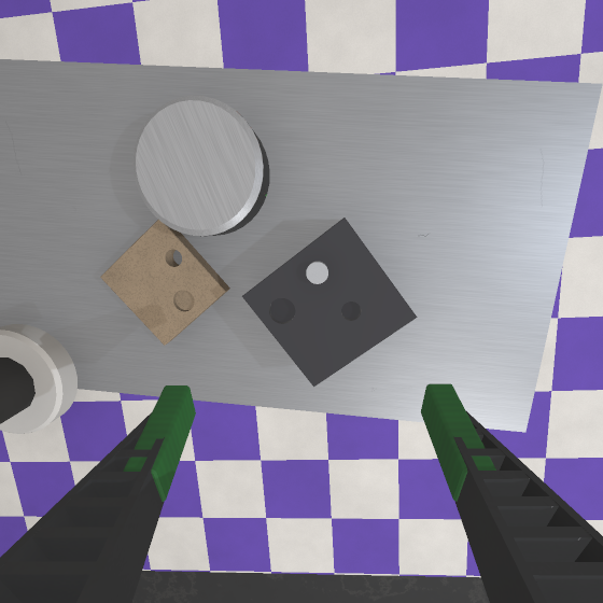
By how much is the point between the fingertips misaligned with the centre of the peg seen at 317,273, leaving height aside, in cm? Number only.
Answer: 2.6
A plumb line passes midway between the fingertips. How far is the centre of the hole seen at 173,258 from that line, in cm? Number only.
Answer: 11.0
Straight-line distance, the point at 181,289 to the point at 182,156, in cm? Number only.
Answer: 9.2
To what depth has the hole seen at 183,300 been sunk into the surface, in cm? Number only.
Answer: 0.4
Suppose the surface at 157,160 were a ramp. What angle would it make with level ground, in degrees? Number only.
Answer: 0
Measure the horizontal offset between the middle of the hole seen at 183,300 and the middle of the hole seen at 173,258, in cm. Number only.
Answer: 3.2
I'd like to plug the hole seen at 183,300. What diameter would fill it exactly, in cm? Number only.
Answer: 1.6
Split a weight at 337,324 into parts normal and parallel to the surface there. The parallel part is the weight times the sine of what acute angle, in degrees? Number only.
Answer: 0
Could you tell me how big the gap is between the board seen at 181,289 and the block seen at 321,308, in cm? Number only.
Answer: 1.9
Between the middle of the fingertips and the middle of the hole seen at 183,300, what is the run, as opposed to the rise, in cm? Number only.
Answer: 10.0
